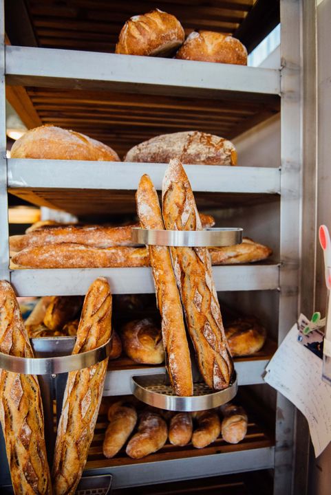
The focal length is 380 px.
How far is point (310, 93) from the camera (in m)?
1.053
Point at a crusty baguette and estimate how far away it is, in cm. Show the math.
Location: (195, 281)
Edges: (171, 161), (220, 388)
Size in pixels = √((220 - 171)² + (388 - 161)²) = 232 px
Real size ≈ 52.7 cm
Depth = focal length × real size / size in pixels = 380 × 52.7 / 232 = 86.3 cm
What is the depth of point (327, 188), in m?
1.010
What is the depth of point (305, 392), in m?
1.005
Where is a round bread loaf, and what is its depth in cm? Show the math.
Location: (184, 150)
Edges: (128, 151), (234, 148)
Size in pixels = √((234 - 128)² + (151 - 148)²) = 106 px
Real size ≈ 30.7 cm
Depth = focal length × real size / size in pixels = 380 × 30.7 / 106 = 110.1 cm
